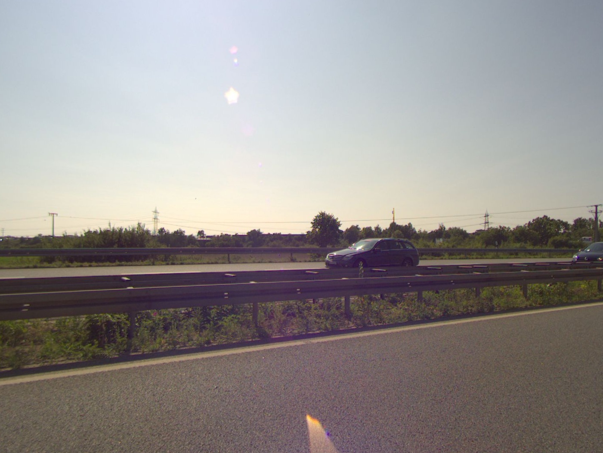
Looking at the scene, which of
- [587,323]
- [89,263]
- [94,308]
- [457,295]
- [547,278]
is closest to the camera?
[94,308]

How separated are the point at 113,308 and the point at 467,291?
8965 millimetres

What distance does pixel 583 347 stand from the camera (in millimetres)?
6067

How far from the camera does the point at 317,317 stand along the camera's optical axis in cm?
773

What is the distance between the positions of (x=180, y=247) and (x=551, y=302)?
16.1m

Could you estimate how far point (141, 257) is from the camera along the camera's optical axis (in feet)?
66.0

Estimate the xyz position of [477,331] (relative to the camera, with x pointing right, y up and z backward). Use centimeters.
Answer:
(275, -158, -683)

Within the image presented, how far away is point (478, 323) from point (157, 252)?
19452 millimetres

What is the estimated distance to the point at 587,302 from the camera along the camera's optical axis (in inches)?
407

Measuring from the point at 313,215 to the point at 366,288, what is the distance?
22934 millimetres

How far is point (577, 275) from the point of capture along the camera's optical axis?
12.4 m

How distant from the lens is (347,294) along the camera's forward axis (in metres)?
8.71

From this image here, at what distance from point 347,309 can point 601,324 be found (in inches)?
171

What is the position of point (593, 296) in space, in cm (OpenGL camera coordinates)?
(750, -173, -1140)

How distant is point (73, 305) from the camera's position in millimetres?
5234

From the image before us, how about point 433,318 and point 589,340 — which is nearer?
point 589,340

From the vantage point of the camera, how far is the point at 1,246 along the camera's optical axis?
16.7 metres

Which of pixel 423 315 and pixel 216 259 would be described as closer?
pixel 423 315

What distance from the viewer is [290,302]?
8291mm

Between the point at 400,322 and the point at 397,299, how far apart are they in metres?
1.56

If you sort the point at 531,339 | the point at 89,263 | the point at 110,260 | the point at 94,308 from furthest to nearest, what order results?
the point at 110,260 → the point at 89,263 → the point at 531,339 → the point at 94,308

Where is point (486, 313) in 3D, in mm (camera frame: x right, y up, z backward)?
(3556, -1604, -8400)

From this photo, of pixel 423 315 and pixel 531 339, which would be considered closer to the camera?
pixel 531 339
